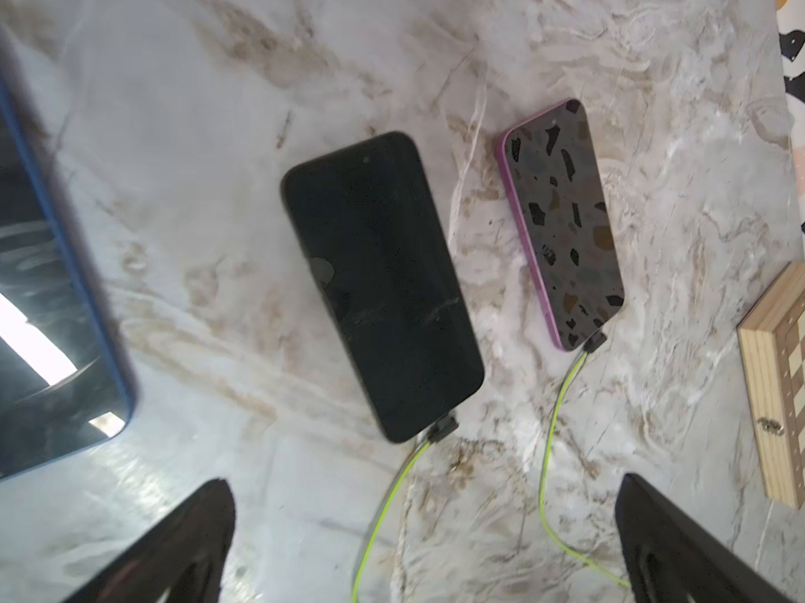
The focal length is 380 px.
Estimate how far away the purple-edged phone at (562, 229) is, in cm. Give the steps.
Physical size: about 14.6 cm
Opposite edges: (536, 115), (588, 337)
Apparent size = sqrt((588 - 536)^2 + (337 - 115)^2) = 228 px
Distance from the camera = focal length * physical size / apparent size = 380 * 14.6 / 228 = 24.3 cm
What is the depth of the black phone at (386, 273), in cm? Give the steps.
Physical size: about 14.6 cm
Opposite edges: (341, 150), (439, 418)
Apparent size = sqrt((439 - 341)^2 + (418 - 150)^2) = 285 px
Distance from the camera = focal length * physical size / apparent size = 380 * 14.6 / 285 = 19.5 cm
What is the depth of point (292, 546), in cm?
19.6
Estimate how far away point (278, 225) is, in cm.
17.6
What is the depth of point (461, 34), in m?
0.209
